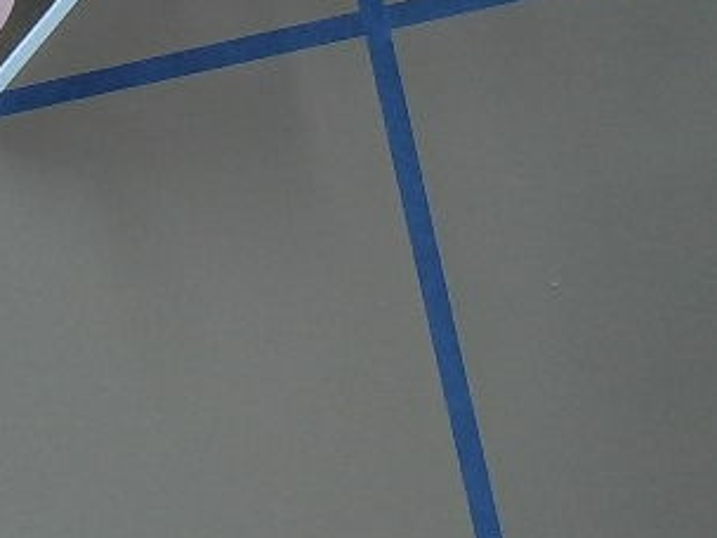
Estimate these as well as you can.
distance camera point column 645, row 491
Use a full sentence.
By my estimate, point column 645, row 491 is 44.8 cm from the camera.
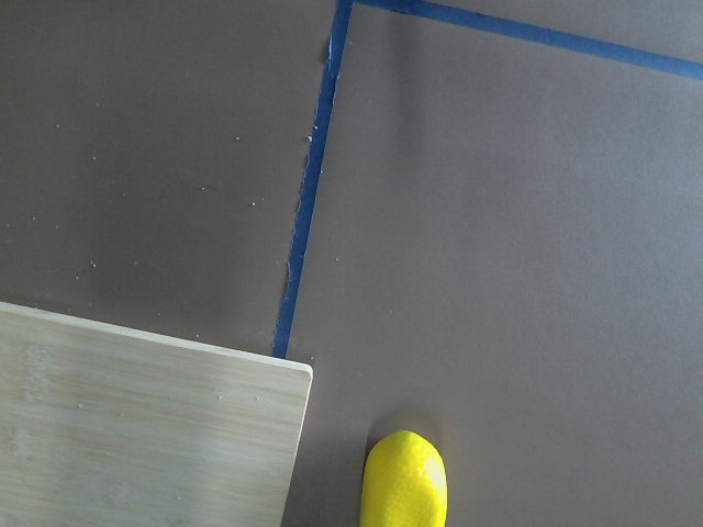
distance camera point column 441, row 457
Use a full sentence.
By my estimate, point column 441, row 457 is 35.8 cm from the camera.
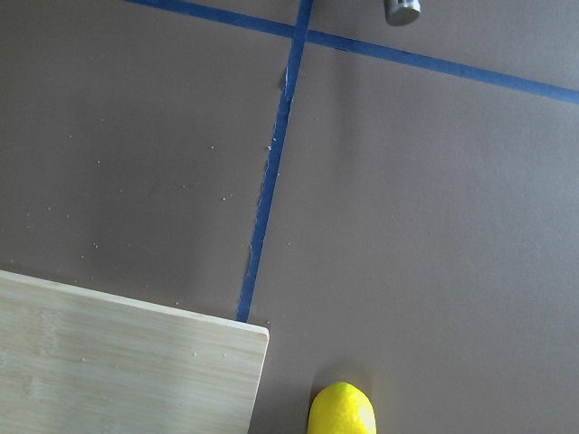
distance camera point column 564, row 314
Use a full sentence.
By my estimate, point column 564, row 314 is 37.2 cm from the camera.
